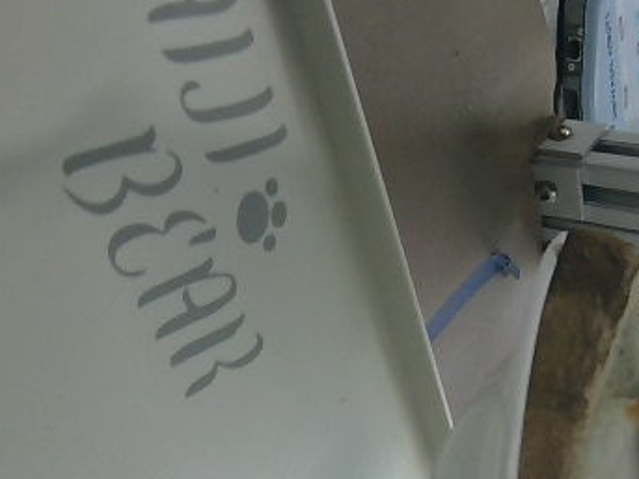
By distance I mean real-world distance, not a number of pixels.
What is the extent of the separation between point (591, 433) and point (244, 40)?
131 millimetres

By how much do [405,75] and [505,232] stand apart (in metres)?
0.100

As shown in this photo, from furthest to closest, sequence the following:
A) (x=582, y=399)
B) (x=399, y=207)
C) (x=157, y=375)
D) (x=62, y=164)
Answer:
(x=399, y=207), (x=157, y=375), (x=62, y=164), (x=582, y=399)

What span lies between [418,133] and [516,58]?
0.070 metres

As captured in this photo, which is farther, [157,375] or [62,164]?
[157,375]

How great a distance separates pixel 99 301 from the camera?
0.688 feet

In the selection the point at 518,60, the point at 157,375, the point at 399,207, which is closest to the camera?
the point at 157,375

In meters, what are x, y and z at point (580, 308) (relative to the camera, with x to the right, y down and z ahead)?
(0.056, 0.015, 0.181)

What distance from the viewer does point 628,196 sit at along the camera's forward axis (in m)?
0.345

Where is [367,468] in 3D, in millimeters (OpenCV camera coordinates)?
(17, 82, 308)

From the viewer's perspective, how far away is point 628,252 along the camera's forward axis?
0.187 m

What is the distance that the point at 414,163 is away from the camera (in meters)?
0.297

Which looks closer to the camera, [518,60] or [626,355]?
[626,355]

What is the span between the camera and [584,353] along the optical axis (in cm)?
17.5

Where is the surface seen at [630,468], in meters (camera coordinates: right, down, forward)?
(0.068, 0.050, 0.181)

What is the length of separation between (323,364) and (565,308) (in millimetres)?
113

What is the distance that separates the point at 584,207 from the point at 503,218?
0.118 feet

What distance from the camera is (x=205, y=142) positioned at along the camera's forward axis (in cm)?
22.6

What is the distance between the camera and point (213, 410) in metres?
0.244

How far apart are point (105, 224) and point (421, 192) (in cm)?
12.9

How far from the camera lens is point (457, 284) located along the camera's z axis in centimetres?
33.4

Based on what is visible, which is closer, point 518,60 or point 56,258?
point 56,258

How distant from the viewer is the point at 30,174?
191 millimetres
